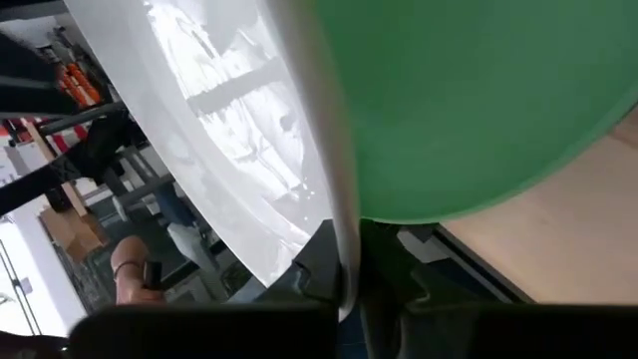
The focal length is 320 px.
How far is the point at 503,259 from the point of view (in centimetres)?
18.4

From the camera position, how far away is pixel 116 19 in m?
0.191

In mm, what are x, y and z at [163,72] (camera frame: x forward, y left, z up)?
(203, 98, 66)

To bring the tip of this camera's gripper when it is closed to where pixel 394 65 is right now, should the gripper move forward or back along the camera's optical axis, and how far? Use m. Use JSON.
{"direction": "forward", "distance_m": 0.061}

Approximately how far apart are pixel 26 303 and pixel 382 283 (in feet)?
10.385

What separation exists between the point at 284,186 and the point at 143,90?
12.2 cm

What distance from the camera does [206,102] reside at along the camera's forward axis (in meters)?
0.197

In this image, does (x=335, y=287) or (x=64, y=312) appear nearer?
(x=335, y=287)

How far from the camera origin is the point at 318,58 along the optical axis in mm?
63

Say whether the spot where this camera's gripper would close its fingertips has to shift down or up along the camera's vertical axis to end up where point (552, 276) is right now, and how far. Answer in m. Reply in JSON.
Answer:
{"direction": "down", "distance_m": 0.033}

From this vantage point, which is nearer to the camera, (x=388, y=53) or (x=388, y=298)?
(x=388, y=298)

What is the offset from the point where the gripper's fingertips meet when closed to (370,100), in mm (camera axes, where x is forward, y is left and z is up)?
(79, -19, 63)

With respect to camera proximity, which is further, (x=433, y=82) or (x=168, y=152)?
(x=168, y=152)

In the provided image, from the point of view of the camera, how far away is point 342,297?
7.5 centimetres

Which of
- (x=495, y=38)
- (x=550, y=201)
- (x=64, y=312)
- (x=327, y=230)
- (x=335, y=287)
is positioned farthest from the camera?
(x=64, y=312)

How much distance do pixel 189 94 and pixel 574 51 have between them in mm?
194

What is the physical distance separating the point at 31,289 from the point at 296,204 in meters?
3.061

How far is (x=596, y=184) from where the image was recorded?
13.2 cm

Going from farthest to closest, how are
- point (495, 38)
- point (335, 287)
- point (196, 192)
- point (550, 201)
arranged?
point (196, 192) → point (550, 201) → point (495, 38) → point (335, 287)

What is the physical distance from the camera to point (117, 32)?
0.640 feet

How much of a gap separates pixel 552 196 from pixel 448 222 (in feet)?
0.213

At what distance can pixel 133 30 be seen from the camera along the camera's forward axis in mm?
193

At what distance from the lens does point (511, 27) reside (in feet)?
0.402

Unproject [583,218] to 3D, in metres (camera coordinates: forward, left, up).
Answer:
(0.142, -0.118, -0.018)

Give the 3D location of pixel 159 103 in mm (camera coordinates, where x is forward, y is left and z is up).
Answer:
(215, 107, 50)

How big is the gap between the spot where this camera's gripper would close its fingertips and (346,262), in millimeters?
31

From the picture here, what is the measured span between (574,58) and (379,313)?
111 mm
